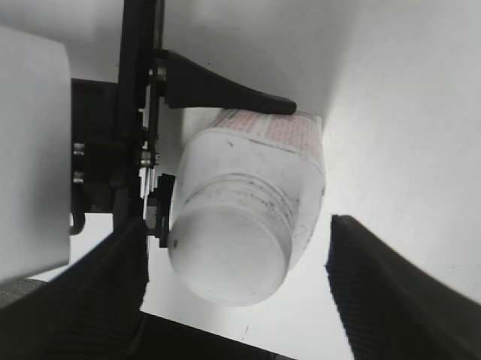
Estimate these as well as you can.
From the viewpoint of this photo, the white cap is 4.5 in away.
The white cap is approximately 1.5 in in width.
